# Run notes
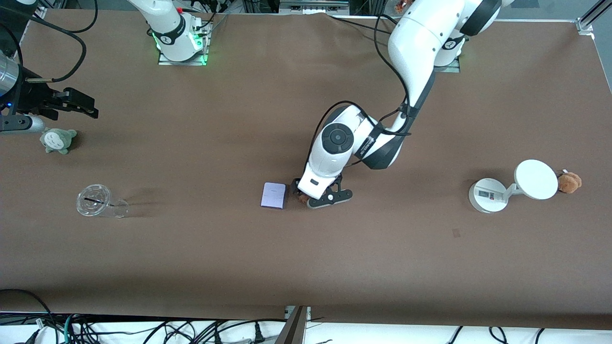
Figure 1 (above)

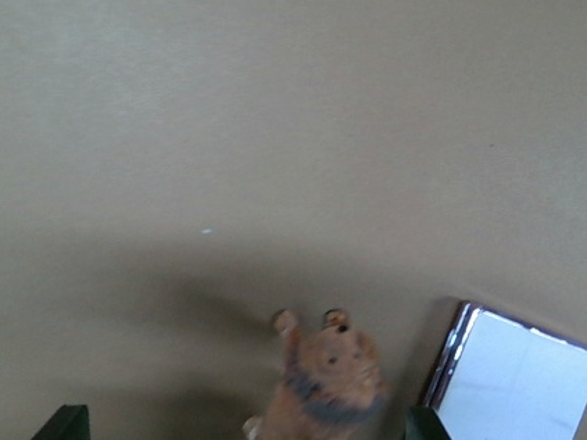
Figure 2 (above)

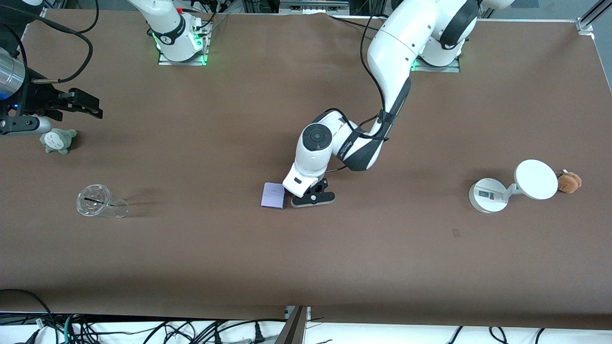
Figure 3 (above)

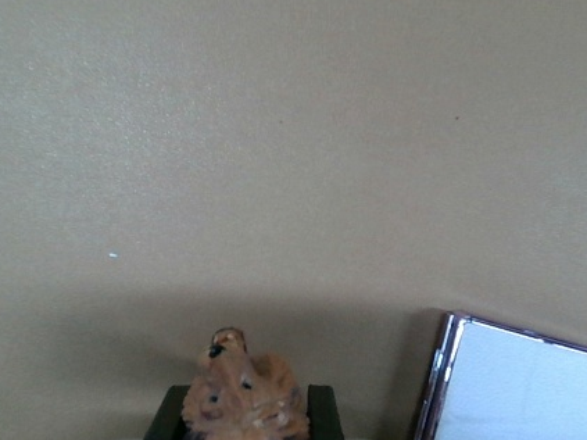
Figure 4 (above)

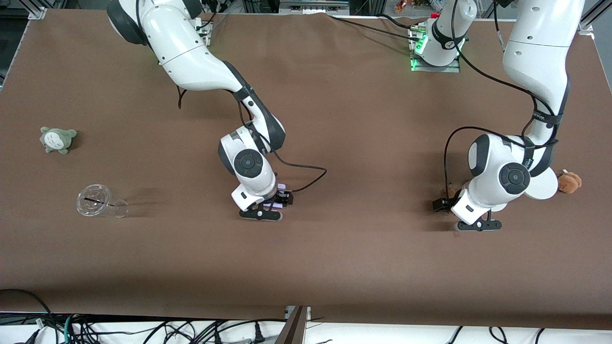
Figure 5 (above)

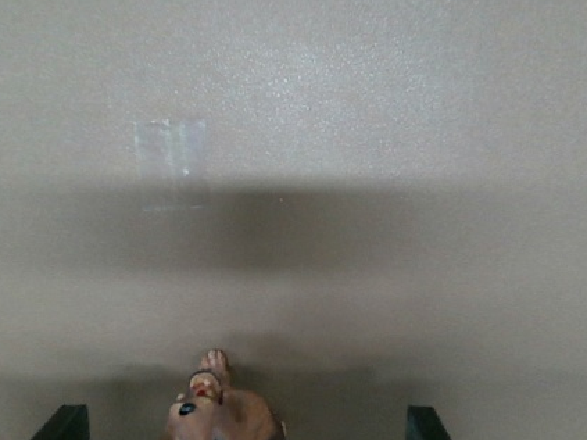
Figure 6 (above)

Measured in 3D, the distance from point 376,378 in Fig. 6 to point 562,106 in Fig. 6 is 11.3 cm.
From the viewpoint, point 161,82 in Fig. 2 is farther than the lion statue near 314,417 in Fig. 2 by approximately 5.1 cm.
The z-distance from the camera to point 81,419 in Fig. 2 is 14.3 cm.
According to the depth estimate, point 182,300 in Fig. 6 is 18.9 cm from the camera.
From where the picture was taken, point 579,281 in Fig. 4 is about 21.3 cm away.
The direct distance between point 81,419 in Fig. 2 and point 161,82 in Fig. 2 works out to 14.0 cm.
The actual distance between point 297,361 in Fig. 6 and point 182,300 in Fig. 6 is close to 4.6 cm.
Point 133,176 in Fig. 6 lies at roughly 18.3 cm from the camera.
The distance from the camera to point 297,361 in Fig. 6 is 19.2 cm.
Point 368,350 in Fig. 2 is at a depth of 17.6 cm.
